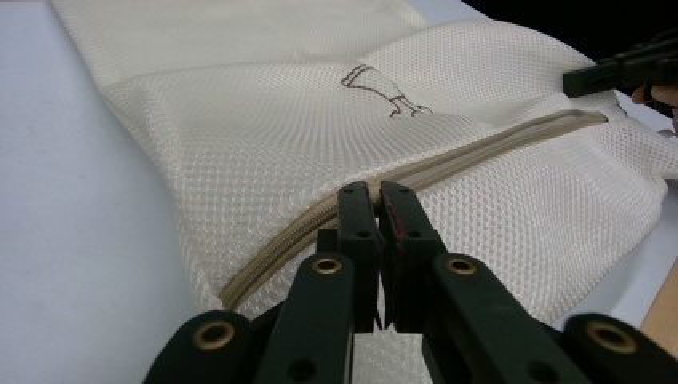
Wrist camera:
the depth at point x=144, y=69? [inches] It's about 10.9 inches away.
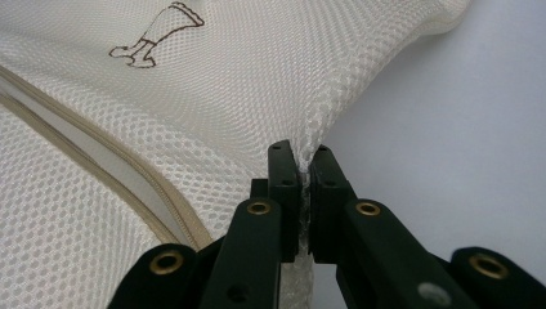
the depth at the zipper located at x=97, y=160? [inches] It's about 5.4 inches away.
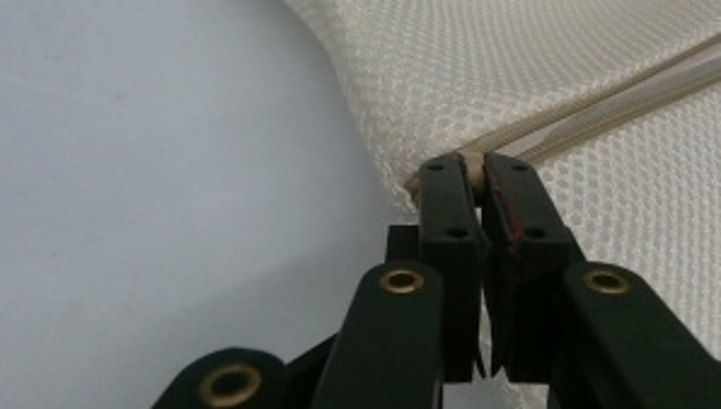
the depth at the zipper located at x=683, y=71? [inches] It's about 7.8 inches away.
